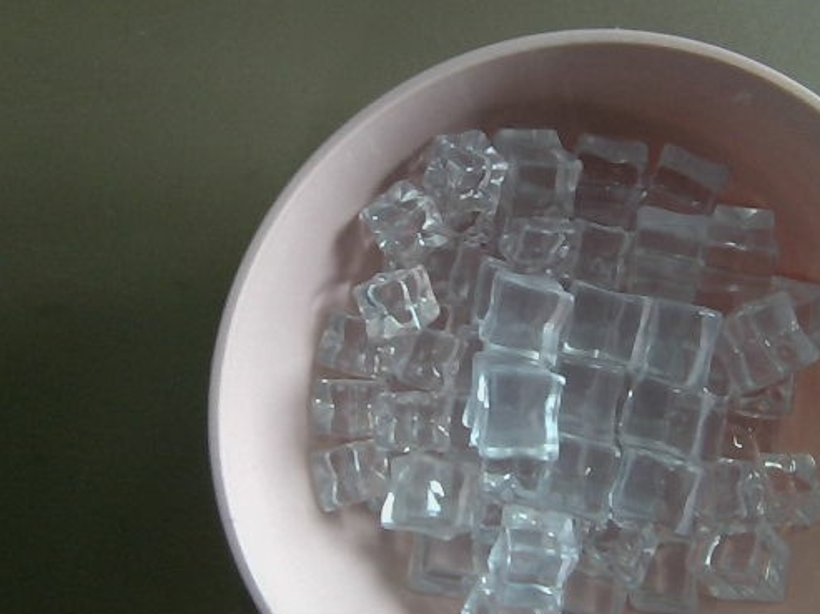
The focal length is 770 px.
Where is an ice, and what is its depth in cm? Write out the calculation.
Location: (398, 305)
Endpoints: (362, 315), (431, 289)
Size in the image = sqrt((431 - 362)^2 + (315 - 289)^2) = 74 px
Actual size ≈ 2.3 cm
Distance = focal length * actual size / size in the image = 770 * 2.3 / 74 = 23.9 cm
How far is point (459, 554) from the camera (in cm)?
24.6
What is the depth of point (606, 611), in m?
0.253
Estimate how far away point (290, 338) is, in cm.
23.1
